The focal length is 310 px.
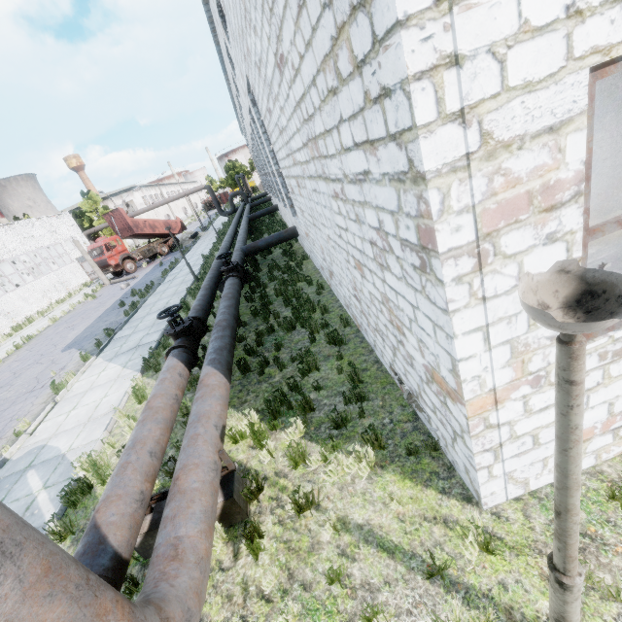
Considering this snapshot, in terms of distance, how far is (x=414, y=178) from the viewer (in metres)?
2.10

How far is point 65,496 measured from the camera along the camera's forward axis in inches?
228

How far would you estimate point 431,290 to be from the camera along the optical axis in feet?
8.31

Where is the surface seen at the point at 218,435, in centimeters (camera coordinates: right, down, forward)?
(-133, 179, 446)

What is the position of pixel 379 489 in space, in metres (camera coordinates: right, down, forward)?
(0.91, 2.36, 4.12)

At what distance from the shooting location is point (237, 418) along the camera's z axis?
19.2 feet

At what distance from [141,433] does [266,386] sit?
2707 mm

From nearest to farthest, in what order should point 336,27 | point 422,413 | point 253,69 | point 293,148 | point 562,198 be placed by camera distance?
1. point 562,198
2. point 336,27
3. point 422,413
4. point 293,148
5. point 253,69

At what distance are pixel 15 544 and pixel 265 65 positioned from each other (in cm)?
736

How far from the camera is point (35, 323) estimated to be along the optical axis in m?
24.9

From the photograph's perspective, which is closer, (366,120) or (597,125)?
(366,120)

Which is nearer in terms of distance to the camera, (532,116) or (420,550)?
(532,116)

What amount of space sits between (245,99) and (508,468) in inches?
694

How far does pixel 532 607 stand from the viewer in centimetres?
276

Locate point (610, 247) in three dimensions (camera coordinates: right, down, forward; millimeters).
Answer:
(6097, -1294, 6324)

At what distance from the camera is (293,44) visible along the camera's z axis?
3.64m

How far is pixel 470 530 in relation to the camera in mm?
3127

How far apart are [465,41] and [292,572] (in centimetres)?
504

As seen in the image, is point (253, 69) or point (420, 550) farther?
point (253, 69)

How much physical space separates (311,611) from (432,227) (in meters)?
3.98

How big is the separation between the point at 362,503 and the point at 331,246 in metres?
4.76

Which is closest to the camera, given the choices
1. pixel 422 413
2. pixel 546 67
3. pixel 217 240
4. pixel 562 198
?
pixel 546 67

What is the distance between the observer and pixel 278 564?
12.3ft
